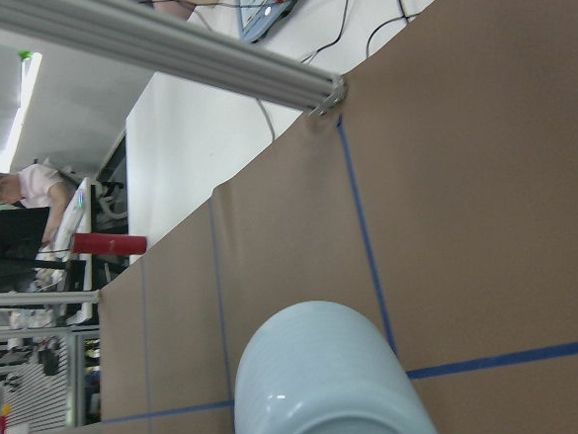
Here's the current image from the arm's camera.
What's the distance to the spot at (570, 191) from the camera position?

Its depth is about 40.1 cm.

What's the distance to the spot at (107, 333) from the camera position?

Its depth is about 143.2 cm.

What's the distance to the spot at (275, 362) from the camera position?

Its depth is about 15.8 cm.

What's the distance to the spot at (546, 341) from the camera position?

Its depth is about 40.9 cm.

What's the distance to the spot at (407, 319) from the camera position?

Its depth is about 53.3 cm.

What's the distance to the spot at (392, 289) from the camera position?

Its depth is about 55.4 cm.

